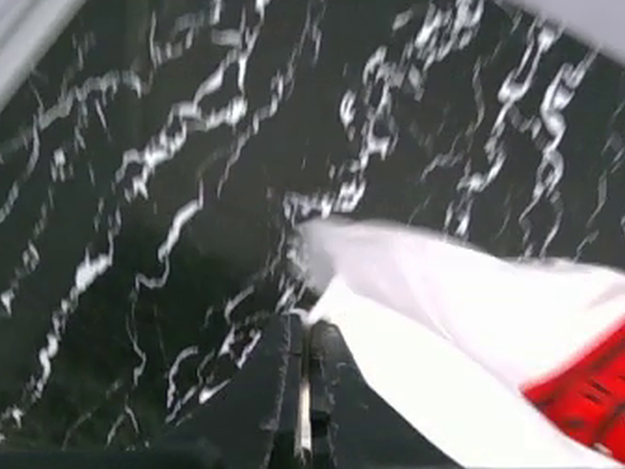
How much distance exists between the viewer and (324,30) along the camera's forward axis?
0.591m

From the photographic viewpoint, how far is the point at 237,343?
47.9 cm

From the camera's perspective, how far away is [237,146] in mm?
533

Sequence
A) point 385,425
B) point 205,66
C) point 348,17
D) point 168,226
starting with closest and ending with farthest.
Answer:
1. point 385,425
2. point 168,226
3. point 205,66
4. point 348,17

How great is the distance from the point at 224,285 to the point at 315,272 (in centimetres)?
6.5

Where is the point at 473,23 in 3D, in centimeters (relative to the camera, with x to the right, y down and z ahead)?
(14.0, -18.4, 63.4)

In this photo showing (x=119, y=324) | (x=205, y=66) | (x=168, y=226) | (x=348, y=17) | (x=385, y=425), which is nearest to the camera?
(x=385, y=425)

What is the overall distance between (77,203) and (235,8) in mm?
206

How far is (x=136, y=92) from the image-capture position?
528mm

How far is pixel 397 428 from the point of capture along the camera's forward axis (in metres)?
0.090

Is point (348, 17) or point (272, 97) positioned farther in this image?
point (348, 17)

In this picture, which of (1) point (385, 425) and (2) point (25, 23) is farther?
(2) point (25, 23)

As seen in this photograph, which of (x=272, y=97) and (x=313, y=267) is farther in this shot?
(x=272, y=97)

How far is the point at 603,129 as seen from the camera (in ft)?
2.057

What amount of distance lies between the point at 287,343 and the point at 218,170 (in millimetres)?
403

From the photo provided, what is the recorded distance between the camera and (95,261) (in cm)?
47.6

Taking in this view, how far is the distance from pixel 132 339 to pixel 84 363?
0.033 metres

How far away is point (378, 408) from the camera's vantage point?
9.7cm

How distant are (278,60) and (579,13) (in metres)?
0.282

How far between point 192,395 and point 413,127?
0.271 m

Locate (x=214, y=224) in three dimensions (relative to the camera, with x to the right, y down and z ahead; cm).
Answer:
(-6.8, -0.7, 50.6)

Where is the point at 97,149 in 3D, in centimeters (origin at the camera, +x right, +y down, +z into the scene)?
(-14.9, -5.8, 50.4)

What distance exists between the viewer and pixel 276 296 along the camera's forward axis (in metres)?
0.497
